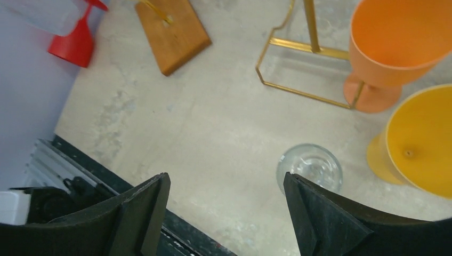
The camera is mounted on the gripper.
What forward distance along the approach axis separates the fingertips from the gold rack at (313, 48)? [centimetres] Roughly is fine. Answer: 22
sideways move needed to align with the gold rack? [centimetres] Roughly is fine. Answer: 12 to the right
